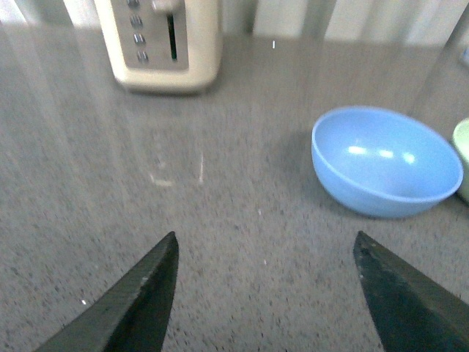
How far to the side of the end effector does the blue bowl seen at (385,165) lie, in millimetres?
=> 158mm to the right
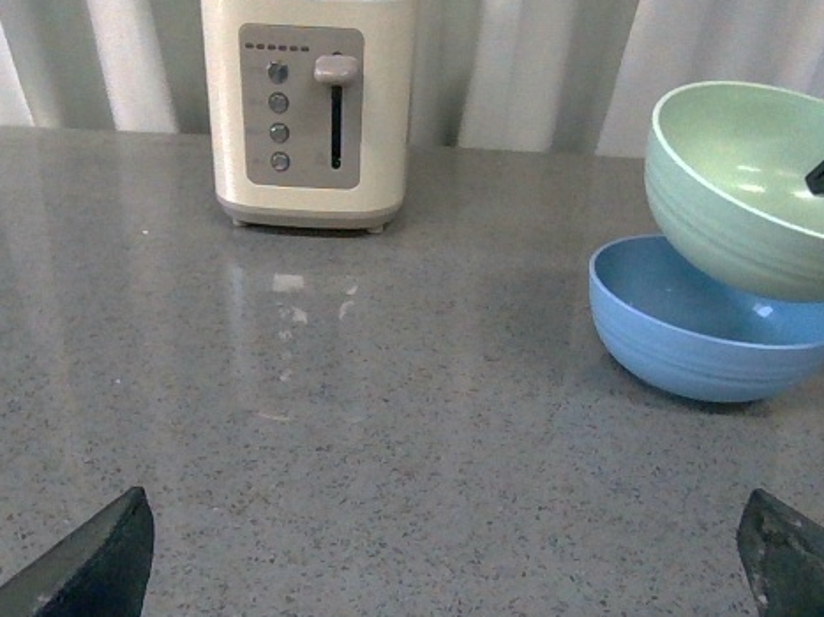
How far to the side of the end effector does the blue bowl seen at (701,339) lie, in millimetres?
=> 148mm to the right
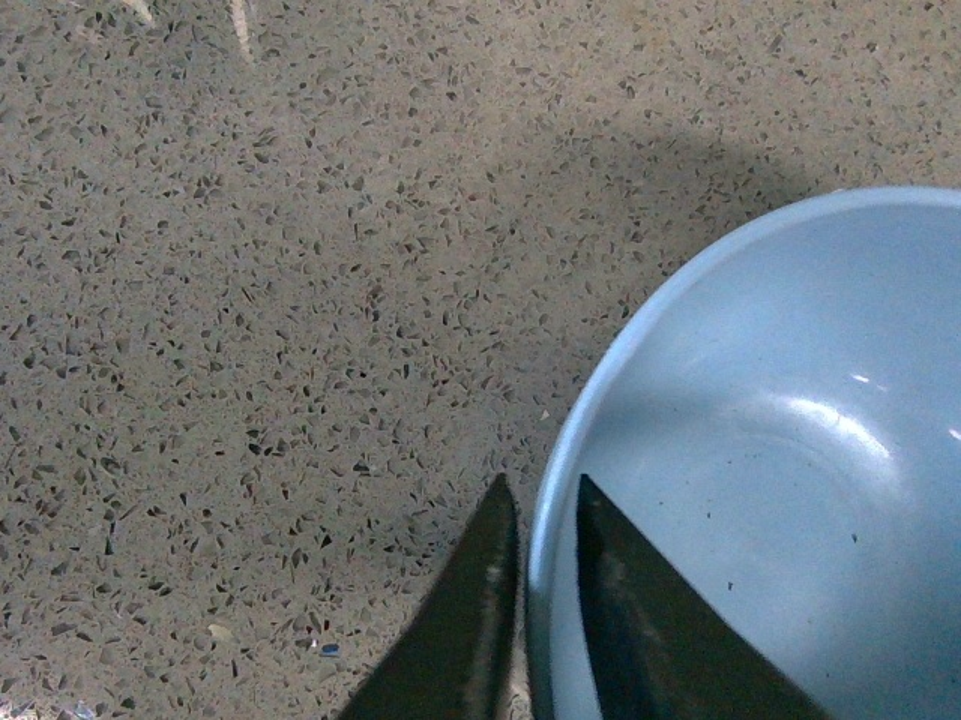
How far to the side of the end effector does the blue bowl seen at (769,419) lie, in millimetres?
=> 56mm to the right
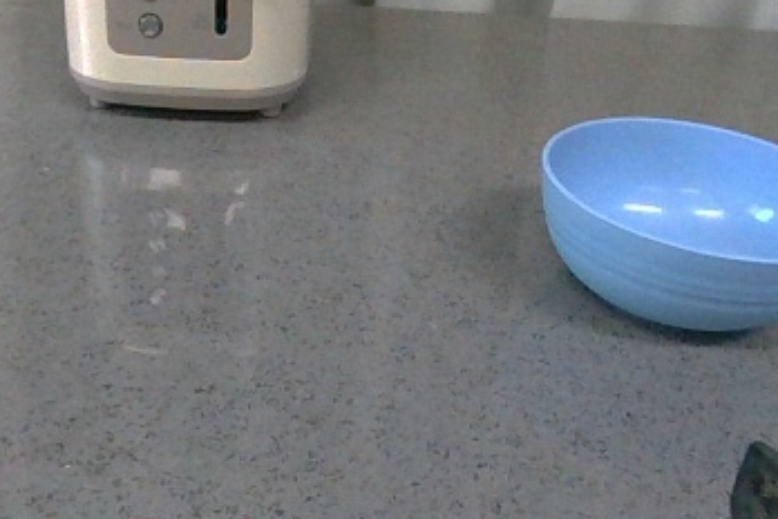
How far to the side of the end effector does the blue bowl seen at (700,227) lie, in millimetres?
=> 199mm to the right
